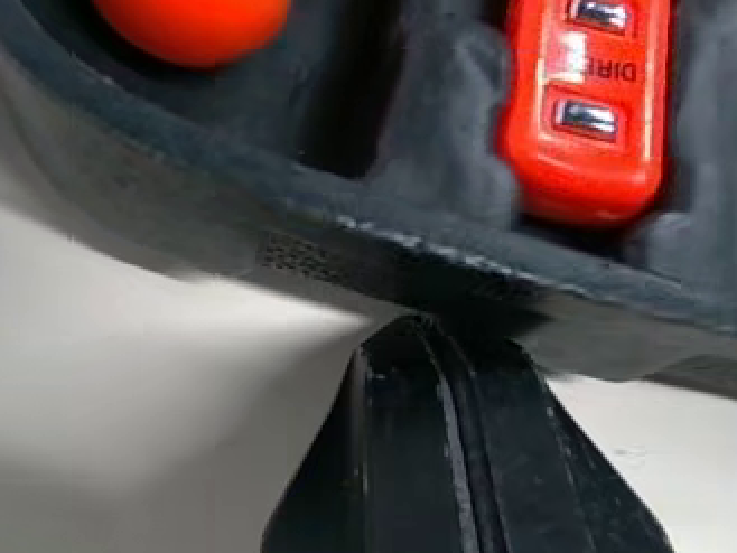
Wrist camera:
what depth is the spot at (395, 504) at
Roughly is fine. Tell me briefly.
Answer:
Approximately 63 mm.
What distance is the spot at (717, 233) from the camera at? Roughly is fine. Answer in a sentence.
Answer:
The spot at (717, 233) sits about 94 mm away.
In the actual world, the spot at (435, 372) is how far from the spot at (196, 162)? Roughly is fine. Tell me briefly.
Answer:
roughly 28 mm
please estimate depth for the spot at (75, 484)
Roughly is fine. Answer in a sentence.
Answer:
I'd say 90 mm.
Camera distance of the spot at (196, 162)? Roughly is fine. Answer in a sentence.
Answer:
That's 71 mm.
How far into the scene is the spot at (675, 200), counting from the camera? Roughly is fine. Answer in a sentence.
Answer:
It's 94 mm away.
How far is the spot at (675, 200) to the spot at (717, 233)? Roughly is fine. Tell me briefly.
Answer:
6 mm or so.
